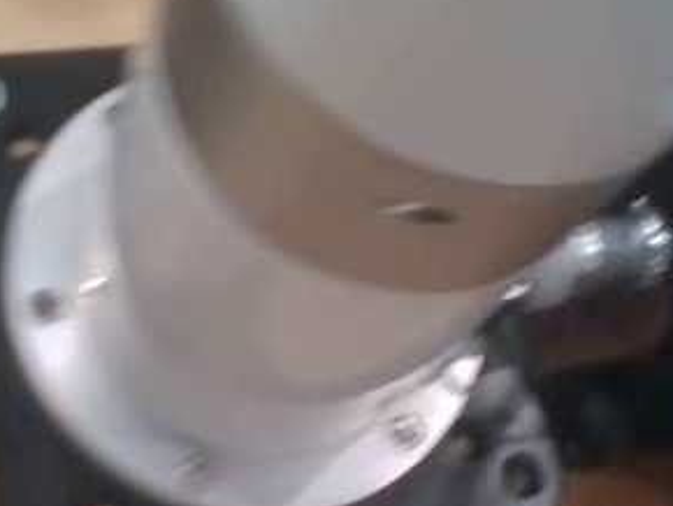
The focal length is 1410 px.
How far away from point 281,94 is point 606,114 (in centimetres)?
4.5

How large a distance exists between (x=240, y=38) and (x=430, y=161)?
0.104ft

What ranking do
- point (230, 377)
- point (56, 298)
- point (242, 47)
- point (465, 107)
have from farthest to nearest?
1. point (56, 298)
2. point (230, 377)
3. point (242, 47)
4. point (465, 107)

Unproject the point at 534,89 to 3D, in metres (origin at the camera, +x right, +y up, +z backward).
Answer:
(0.024, 0.019, -0.170)

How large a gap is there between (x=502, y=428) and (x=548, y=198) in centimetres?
19.0

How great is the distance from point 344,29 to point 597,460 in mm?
229

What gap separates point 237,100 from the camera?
20.5 cm

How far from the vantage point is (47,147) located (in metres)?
0.367

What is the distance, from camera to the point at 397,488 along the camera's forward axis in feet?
1.122

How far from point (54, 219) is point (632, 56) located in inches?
8.20

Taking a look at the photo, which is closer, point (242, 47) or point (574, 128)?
point (574, 128)

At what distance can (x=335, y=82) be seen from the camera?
185 millimetres

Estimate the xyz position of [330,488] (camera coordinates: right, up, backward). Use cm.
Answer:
(-0.1, -5.4, -31.9)

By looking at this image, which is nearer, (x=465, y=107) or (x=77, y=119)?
(x=465, y=107)

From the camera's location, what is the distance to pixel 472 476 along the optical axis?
0.364 meters

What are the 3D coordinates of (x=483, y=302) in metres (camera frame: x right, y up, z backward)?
(0.024, -0.008, -0.225)

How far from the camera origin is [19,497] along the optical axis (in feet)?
1.076

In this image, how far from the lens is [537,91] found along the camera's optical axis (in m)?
0.171

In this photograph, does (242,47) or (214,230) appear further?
(214,230)

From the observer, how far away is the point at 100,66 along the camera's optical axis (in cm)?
38.0

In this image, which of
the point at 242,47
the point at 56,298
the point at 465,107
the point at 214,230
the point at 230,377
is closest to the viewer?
the point at 465,107

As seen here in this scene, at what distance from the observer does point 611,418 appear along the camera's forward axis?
382 mm

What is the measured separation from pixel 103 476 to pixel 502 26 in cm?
19.3
